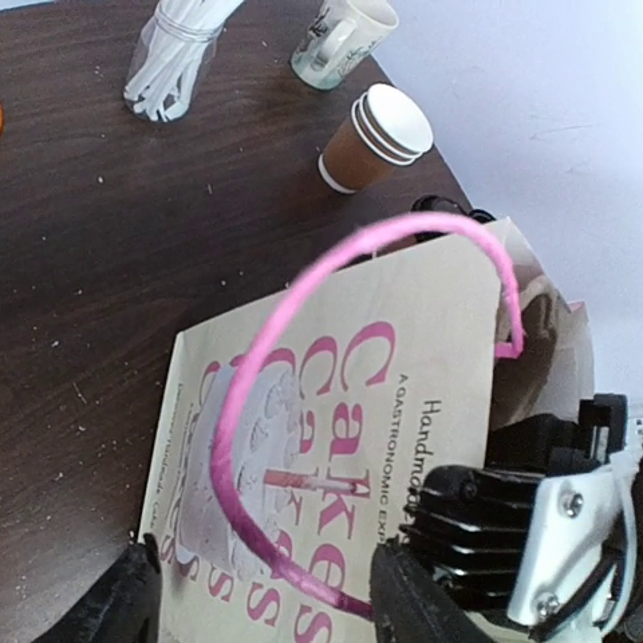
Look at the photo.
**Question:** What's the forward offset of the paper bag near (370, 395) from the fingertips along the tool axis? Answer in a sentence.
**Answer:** Along where the gripper points, the separation between its tips and the paper bag near (370, 395) is 70 millimeters.

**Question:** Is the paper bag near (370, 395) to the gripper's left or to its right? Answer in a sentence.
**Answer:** To center on the paper bag near (370, 395), the arm must translate right.

